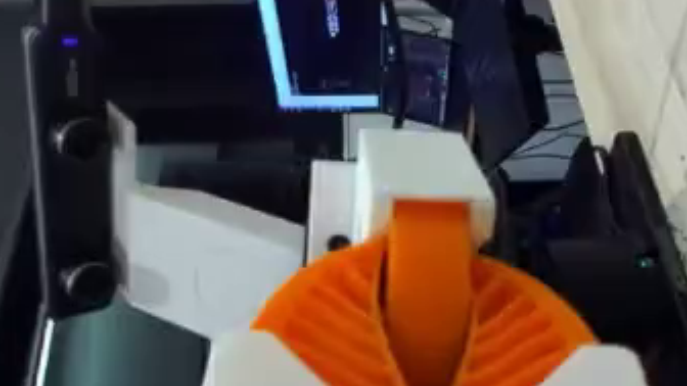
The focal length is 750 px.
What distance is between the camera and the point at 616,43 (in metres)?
0.490

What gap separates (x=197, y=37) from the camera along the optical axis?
378.1 cm

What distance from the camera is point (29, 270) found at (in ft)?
10.307

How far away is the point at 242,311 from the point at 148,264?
4.6 cm

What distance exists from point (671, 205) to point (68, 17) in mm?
313

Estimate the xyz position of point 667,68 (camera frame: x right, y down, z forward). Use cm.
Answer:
(18.1, -7.0, 40.8)

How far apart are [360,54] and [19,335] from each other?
1753 mm

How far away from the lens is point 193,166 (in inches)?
13.59

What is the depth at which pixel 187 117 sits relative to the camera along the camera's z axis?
3569 millimetres

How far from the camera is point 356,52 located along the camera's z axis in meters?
2.220

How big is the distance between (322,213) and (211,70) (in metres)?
3.502

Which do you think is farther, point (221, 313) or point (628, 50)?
point (628, 50)

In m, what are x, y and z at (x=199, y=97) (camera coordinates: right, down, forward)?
(-0.669, -0.448, 3.606)

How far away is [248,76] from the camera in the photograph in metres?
3.664

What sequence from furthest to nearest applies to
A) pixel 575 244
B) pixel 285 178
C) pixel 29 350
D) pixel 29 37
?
pixel 29 350 > pixel 575 244 > pixel 285 178 > pixel 29 37

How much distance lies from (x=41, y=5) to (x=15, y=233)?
9.658ft

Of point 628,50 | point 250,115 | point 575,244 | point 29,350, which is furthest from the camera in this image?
point 250,115

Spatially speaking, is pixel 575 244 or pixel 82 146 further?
pixel 575 244

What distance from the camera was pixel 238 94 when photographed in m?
3.616

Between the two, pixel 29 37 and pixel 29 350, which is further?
pixel 29 350

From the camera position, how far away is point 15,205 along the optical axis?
3.046 metres

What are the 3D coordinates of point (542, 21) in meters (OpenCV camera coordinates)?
(0.248, -0.213, 0.924)

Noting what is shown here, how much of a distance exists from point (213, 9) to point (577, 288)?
145.79 inches
